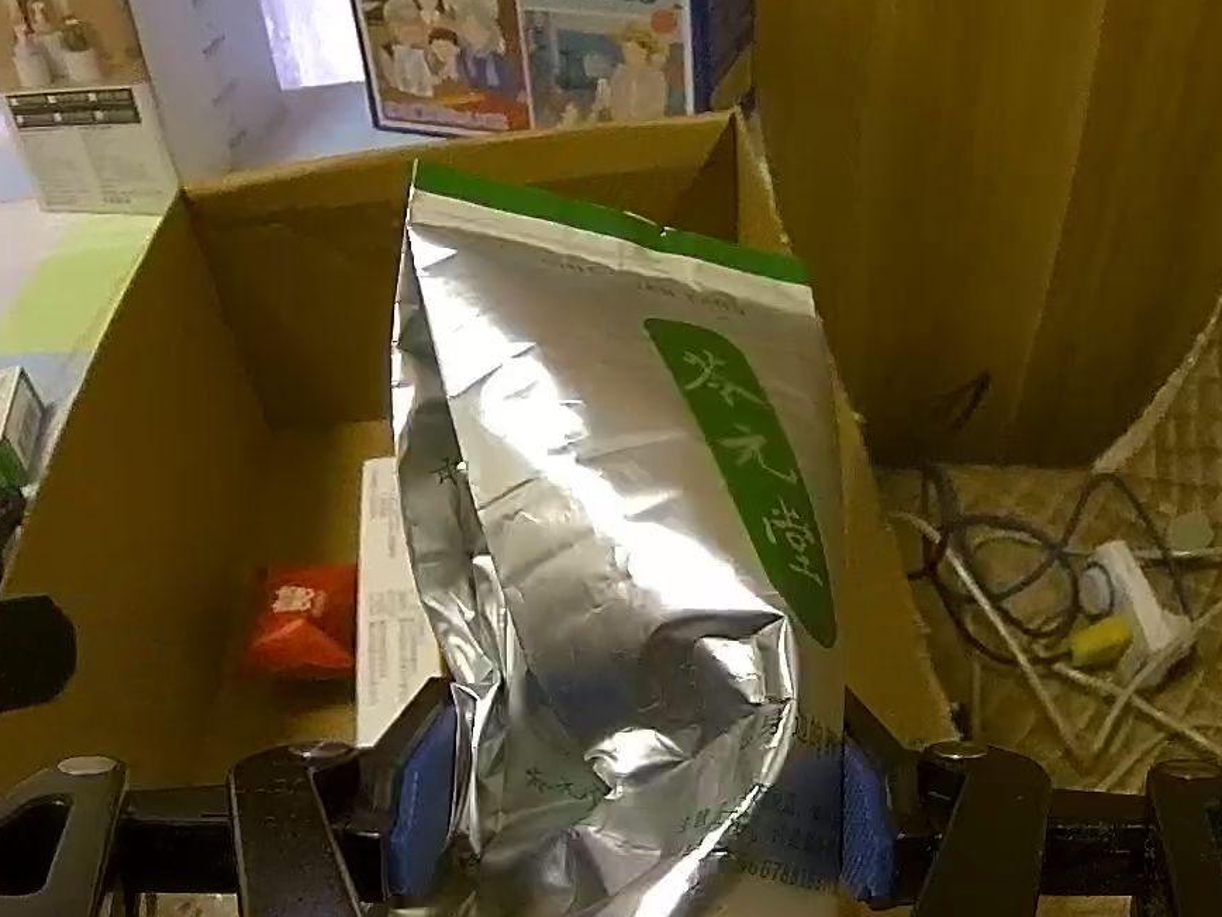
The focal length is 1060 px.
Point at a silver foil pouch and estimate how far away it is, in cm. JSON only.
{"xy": [618, 464], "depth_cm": 12.3}
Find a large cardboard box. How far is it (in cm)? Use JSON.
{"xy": [227, 420], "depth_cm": 38.5}
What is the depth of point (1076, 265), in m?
0.80
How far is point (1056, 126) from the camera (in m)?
0.71
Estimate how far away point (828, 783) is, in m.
0.11
